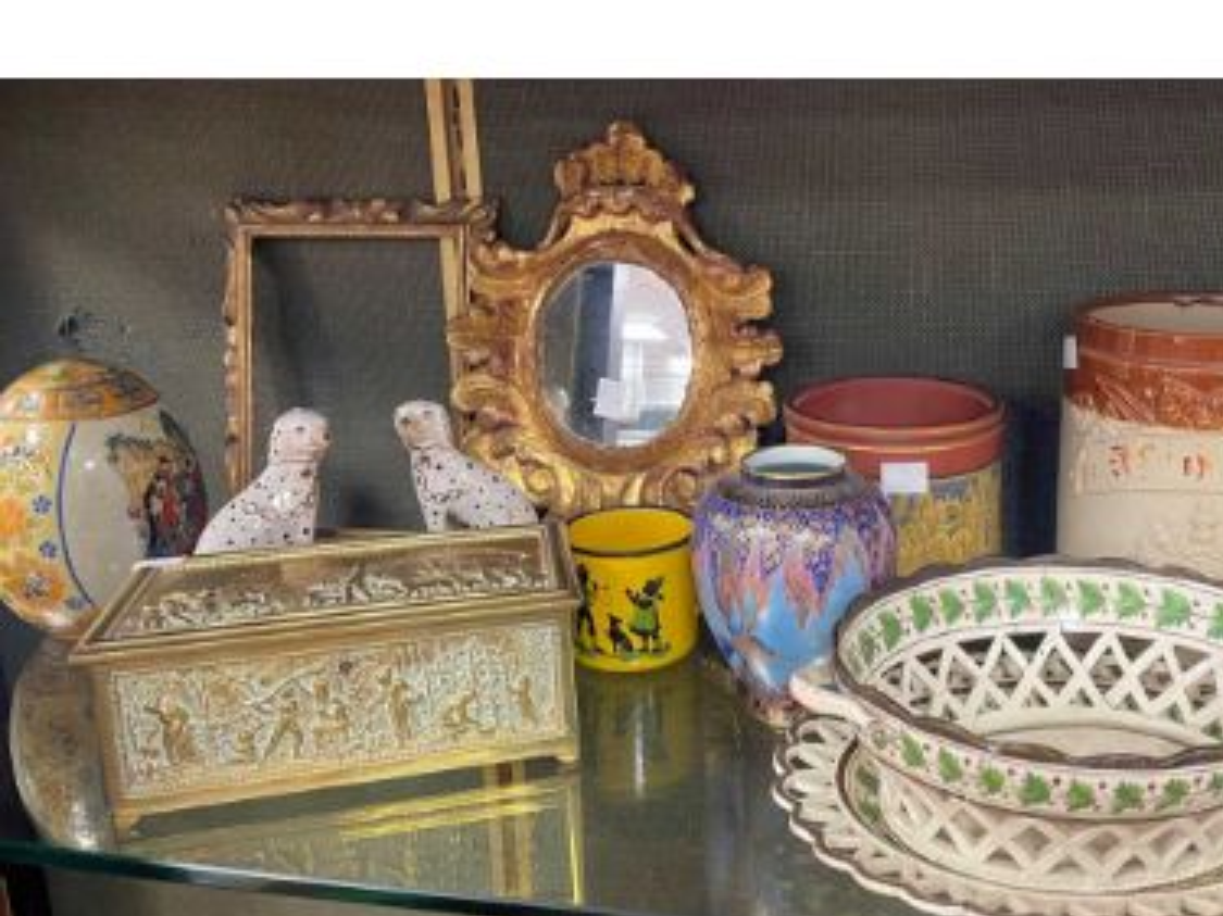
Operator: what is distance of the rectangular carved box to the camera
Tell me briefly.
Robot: The rectangular carved box sits about 1.034 meters away.
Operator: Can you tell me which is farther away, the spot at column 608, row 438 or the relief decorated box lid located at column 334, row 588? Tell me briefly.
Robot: The spot at column 608, row 438, I'd say.
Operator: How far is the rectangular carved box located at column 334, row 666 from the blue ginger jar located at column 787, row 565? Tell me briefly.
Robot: 0.220 meters or so.
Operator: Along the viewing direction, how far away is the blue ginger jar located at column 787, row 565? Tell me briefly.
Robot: Looks like 1.058 meters.
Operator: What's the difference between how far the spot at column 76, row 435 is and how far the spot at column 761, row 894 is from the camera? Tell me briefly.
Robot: Depth difference is 0.153 meters.
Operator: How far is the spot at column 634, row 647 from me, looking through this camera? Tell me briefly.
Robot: The depth is 1.153 meters.
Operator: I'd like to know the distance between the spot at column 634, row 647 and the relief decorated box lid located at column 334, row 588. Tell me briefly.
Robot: I get 0.173 meters.
